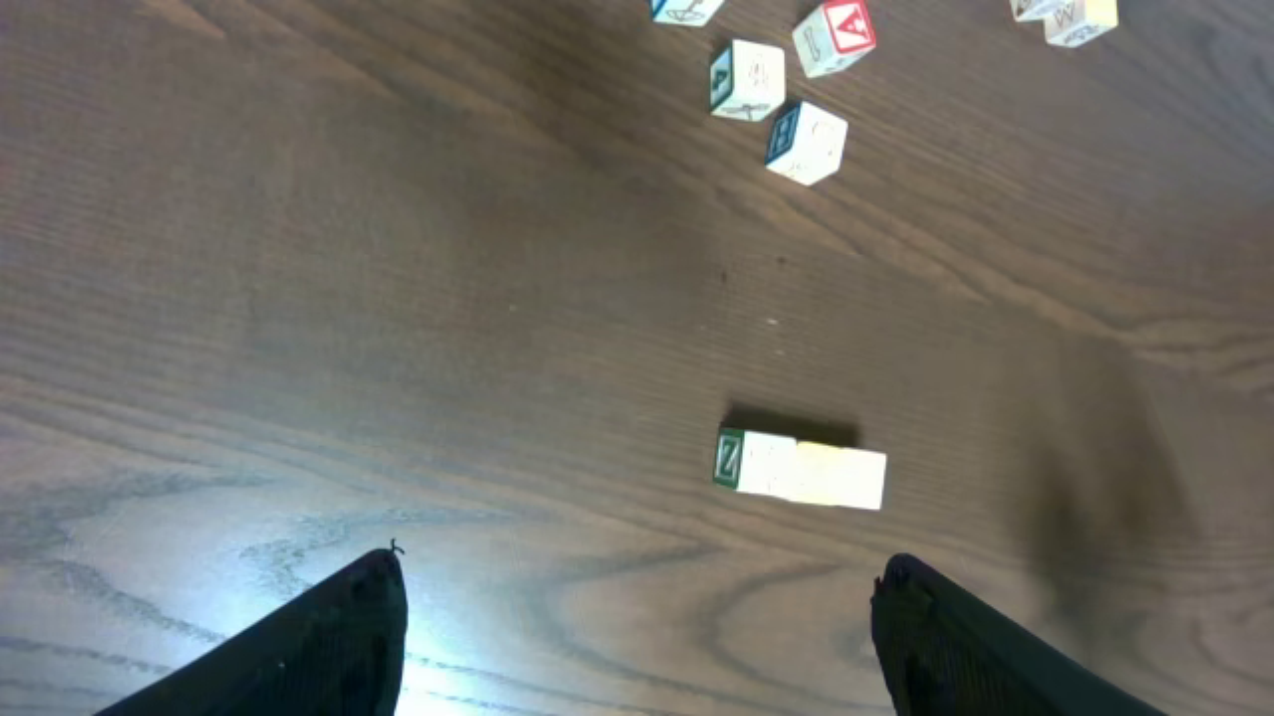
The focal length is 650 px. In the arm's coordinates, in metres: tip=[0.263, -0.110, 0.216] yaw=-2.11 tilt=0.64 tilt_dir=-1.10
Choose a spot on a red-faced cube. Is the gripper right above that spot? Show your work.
Red-faced cube: pixel (833, 38)
Spot straight below the gripper: (463, 460)
Error right in the image ≈ 0.187 m
Error up in the image ≈ 0.231 m
Image right, in the arm's axes = (cos(yaw), sin(yaw)) = (cos(-2.11), sin(-2.11)) = (-0.513, -0.858)
Image up, in the arm's axes = (-sin(yaw), cos(yaw)) = (0.858, -0.513)
Move = error right * image right + error up * image up = 0.187 * (-0.513, -0.858) + 0.231 * (0.858, -0.513) = (0.102, -0.279) m
Goal = tip + move = (0.263, -0.110) + (0.102, -0.279) = (0.365, -0.389) m
Distance to move = sqrt(0.102^2 + (-0.279)^2) = 0.297 m
Lined up (within 0.02 m)? 0.297 >= 0.02, so no
